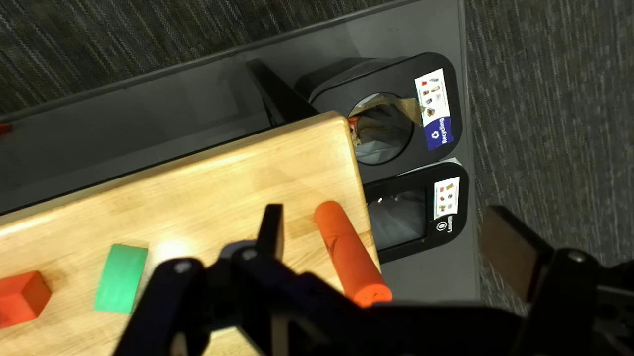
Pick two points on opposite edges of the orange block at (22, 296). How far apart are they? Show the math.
Actual size ~ 4.9 cm
Edge pixels: (17, 275), (28, 321)
Size in the image = sqrt((28 - 17)**2 + (321 - 275)**2) = 47 px
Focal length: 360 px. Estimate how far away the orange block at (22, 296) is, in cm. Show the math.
Depth = focal length * actual size / size in the image = 360 * 4.9 / 47 = 37.5 cm
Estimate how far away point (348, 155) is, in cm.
42.7
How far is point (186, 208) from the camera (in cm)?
40.5
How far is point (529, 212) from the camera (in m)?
1.91
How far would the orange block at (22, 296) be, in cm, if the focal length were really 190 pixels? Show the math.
Depth = focal length * actual size / size in the image = 190 * 4.9 / 47 = 19.8 cm
